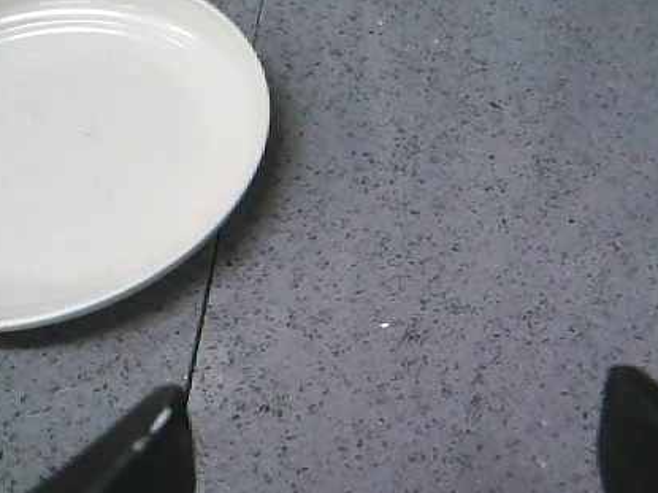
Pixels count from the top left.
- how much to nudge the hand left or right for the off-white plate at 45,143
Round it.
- Roughly 16 cm left.
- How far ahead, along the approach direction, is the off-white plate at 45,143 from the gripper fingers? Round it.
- The off-white plate at 45,143 is 25 cm ahead.
